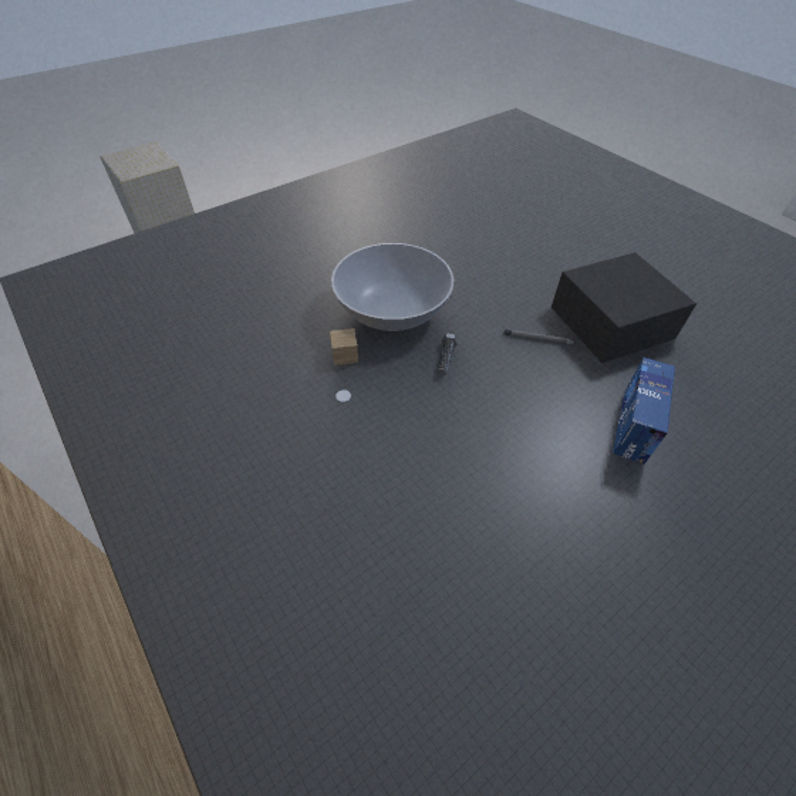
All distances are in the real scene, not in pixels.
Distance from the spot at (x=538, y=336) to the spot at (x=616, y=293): 4.2 in
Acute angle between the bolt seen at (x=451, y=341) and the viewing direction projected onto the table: 13°
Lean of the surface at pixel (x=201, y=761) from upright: 90°
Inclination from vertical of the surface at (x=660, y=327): 0°
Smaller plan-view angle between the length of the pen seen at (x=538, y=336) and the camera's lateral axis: 12°
